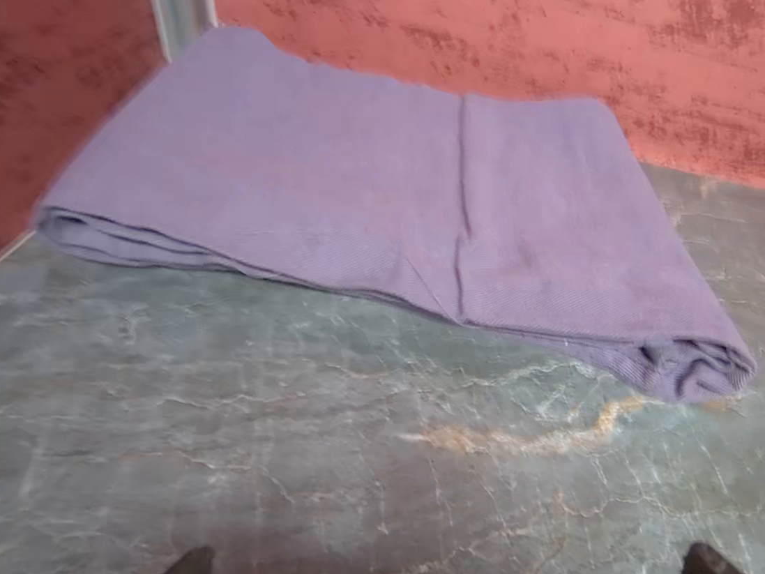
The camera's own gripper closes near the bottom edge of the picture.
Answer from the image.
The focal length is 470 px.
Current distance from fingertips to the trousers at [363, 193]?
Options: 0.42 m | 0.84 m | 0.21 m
0.21 m
